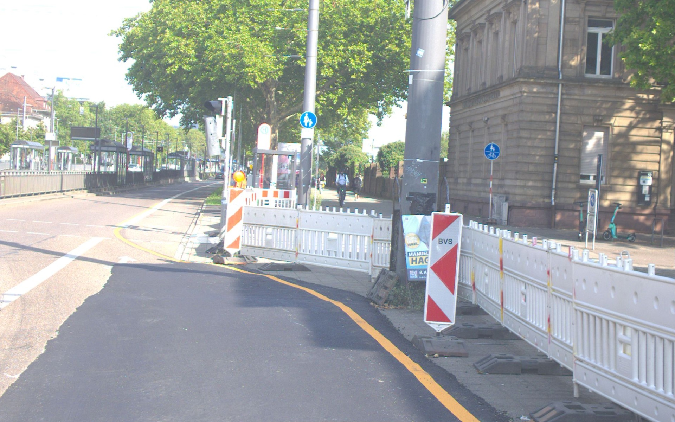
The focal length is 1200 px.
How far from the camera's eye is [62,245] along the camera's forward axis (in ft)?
72.4

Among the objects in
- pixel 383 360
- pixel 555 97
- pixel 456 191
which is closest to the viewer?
pixel 383 360

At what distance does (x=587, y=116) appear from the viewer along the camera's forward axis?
43.5 m

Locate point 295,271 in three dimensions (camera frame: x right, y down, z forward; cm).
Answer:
(-64, 103, 1931)

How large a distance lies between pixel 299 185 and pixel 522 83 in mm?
9486

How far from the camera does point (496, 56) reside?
5104cm

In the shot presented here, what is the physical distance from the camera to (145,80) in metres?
60.2

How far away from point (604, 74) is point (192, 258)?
2588 centimetres

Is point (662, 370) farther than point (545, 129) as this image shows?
No

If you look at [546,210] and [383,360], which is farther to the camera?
[546,210]

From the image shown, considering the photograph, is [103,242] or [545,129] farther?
[545,129]

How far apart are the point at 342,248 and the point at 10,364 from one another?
9.88 meters

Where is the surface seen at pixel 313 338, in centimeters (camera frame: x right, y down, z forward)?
(-21, 121, 1115)

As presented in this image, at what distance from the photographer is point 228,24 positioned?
5665 centimetres

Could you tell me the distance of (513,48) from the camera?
47.5m

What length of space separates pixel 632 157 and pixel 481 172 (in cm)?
1022

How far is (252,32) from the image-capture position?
55.4m

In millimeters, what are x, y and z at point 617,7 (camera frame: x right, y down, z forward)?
(10190, -7153, 43510)

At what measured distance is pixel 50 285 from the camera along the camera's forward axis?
15.9 m

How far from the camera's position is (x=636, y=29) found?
37.7m

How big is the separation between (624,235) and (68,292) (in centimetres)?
2661

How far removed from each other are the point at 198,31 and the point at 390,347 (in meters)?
47.8

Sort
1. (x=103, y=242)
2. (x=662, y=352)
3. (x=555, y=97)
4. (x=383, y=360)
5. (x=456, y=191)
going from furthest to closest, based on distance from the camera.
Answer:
(x=456, y=191) → (x=555, y=97) → (x=103, y=242) → (x=383, y=360) → (x=662, y=352)
